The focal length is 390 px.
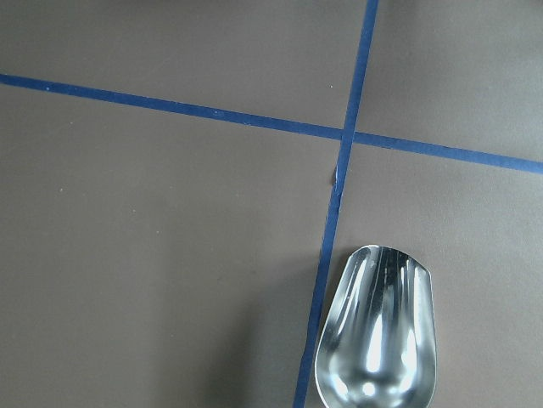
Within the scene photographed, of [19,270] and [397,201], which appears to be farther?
[19,270]

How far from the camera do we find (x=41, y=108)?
375 millimetres

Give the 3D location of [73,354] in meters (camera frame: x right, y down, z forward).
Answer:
(-0.190, 0.144, 0.374)

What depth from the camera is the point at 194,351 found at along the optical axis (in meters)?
0.37

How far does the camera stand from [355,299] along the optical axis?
338 millimetres

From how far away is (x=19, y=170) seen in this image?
37.7 centimetres

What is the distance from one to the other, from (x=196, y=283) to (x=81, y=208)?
0.13 m

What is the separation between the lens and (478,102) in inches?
13.66

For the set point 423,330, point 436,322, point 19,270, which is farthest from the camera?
point 19,270

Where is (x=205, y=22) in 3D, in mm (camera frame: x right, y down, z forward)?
(-62, -167, 364)

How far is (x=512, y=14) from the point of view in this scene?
345 millimetres

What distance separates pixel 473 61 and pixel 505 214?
0.14 metres

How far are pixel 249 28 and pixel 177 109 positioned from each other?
99mm

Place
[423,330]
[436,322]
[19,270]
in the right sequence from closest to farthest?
[423,330] → [436,322] → [19,270]

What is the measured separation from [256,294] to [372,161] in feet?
0.53

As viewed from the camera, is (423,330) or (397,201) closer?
(423,330)

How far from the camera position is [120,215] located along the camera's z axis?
37.0 centimetres

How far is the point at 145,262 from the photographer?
369mm

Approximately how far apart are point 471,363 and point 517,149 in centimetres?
19.4

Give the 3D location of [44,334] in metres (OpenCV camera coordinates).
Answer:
(-0.219, 0.126, 0.376)

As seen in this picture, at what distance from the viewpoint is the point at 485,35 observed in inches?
13.64

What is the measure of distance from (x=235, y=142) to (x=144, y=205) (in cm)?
10.4
